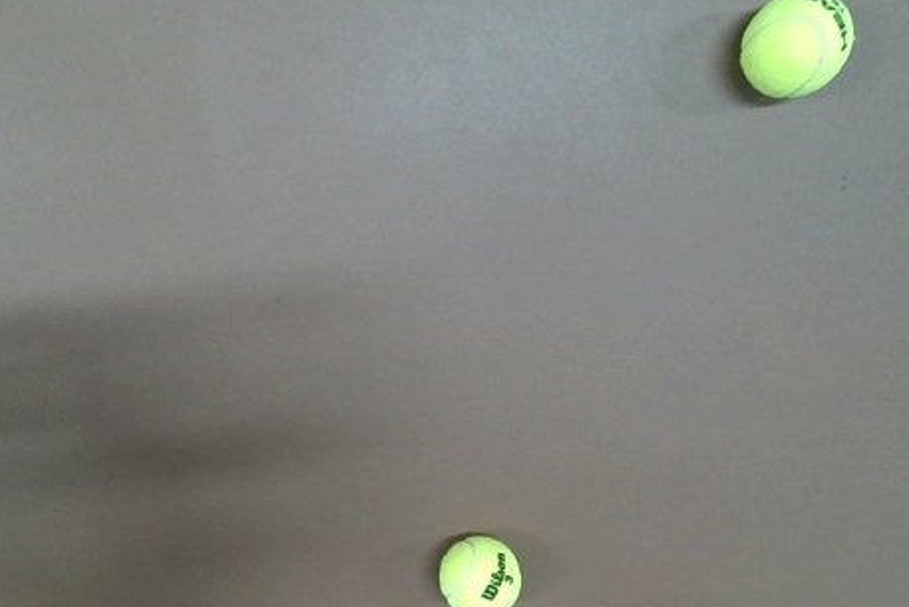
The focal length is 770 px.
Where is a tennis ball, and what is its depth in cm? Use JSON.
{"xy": [796, 46], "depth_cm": 50.7}
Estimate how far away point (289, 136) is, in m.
0.582
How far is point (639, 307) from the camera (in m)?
0.614
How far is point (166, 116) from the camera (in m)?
0.580
